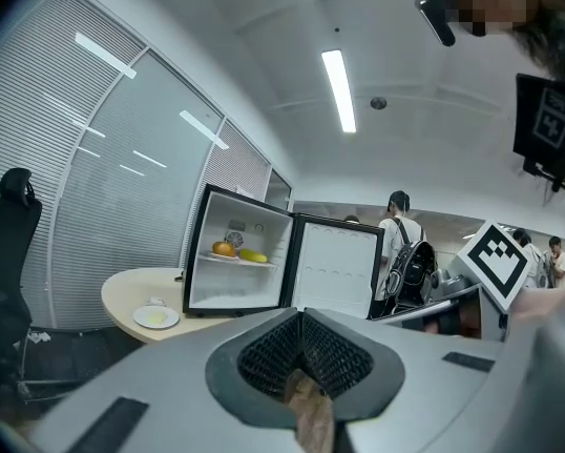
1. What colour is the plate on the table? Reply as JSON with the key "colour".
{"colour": "white"}
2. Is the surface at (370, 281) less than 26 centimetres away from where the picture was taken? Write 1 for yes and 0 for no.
0
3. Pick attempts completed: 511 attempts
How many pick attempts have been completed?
511 pick attempts have been completed.
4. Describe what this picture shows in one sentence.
A gripper's jaws point toward a small open fridge with fruit inside, next to a plate on a round-edged table, in a room with glass partitions and people in the background.
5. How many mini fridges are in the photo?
One mini fridge
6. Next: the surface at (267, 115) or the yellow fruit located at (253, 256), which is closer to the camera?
The yellow fruit located at (253, 256)
